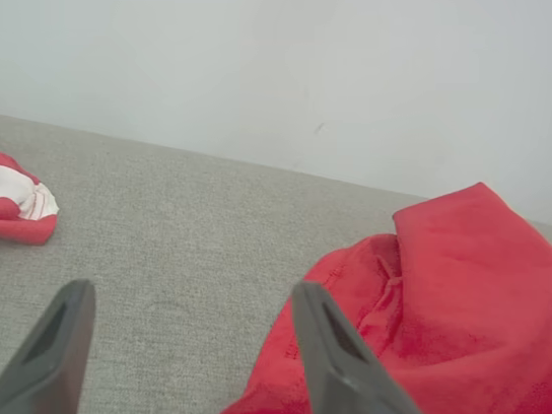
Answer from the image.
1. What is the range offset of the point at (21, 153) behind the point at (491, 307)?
7.5 cm
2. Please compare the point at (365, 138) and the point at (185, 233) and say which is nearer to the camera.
The point at (185, 233)
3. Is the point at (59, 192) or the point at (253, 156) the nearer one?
The point at (59, 192)
